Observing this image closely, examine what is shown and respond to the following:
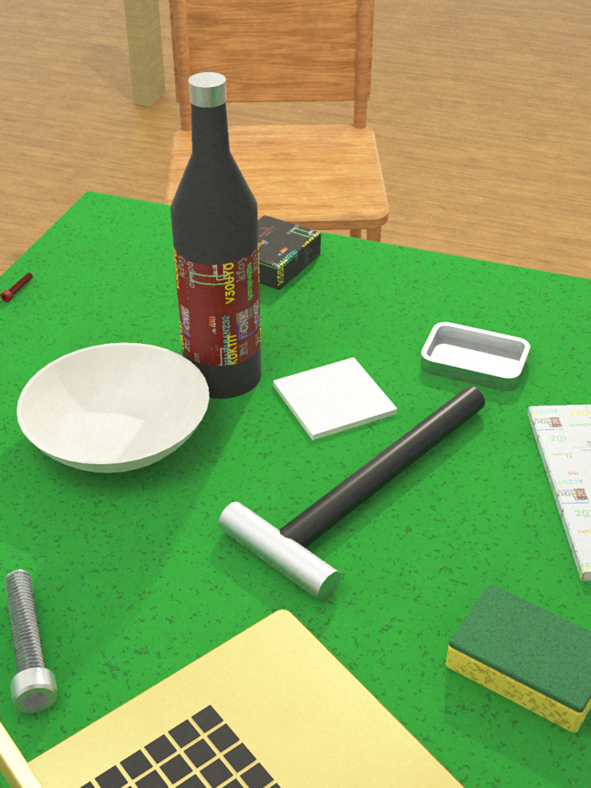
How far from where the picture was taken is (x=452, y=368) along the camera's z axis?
3.450 ft

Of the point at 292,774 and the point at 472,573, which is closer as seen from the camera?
the point at 292,774

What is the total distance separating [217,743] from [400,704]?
0.134m

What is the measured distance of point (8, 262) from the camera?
2829mm

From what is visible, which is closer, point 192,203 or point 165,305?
point 192,203

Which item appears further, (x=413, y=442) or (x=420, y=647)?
(x=413, y=442)

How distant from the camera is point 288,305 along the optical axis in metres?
1.158

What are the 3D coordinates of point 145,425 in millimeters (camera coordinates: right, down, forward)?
(-137, 29, 1000)

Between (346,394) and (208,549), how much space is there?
227 mm

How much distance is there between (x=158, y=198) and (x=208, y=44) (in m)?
0.854

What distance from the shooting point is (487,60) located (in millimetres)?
3866

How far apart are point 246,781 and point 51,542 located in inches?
11.03

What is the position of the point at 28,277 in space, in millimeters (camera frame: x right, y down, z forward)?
(-290, -127, 1187)

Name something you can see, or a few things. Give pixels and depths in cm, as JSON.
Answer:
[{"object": "hammer", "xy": [342, 501], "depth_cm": 89.7}, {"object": "bowl", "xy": [113, 406], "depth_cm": 102.1}]

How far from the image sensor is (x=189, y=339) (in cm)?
100.7

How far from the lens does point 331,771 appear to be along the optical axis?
717 mm

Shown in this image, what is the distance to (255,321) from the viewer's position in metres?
1.007

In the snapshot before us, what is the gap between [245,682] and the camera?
0.771 metres
